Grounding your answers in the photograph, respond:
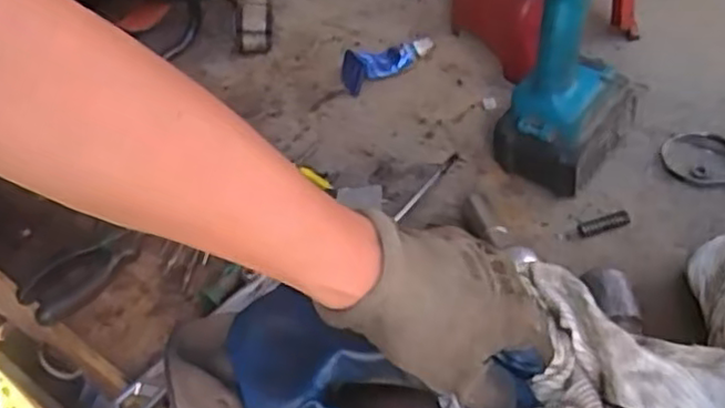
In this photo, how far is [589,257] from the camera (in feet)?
1.766

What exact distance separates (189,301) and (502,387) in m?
0.263

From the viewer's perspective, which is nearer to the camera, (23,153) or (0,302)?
(23,153)

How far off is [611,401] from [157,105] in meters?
0.290

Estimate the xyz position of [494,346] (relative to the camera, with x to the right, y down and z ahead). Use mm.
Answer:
(70, 74, 388)

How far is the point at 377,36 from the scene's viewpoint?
29.36 inches

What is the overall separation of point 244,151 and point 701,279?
0.310 metres

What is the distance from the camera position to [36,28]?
0.970 ft

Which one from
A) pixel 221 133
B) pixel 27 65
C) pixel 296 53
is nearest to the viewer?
pixel 27 65

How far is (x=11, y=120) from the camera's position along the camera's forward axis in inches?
11.84

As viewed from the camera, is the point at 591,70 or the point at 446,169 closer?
the point at 591,70

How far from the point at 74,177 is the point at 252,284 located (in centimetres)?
23.6

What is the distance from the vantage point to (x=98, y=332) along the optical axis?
21.32 inches

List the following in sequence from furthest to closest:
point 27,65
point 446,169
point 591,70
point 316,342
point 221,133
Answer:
point 446,169 → point 591,70 → point 316,342 → point 221,133 → point 27,65

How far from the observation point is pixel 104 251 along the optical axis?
58.5 centimetres

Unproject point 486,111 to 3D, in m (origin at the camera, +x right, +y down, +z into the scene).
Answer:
(0.115, -0.088, 0.656)

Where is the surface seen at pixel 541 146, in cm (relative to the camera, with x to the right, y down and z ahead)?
(13.7, -4.5, 54.5)

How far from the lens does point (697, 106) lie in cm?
61.2

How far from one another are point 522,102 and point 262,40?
0.324 meters

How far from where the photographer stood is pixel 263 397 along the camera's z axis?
0.436 meters

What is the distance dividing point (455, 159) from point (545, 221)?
9.7 cm

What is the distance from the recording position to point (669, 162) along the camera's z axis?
0.575 metres
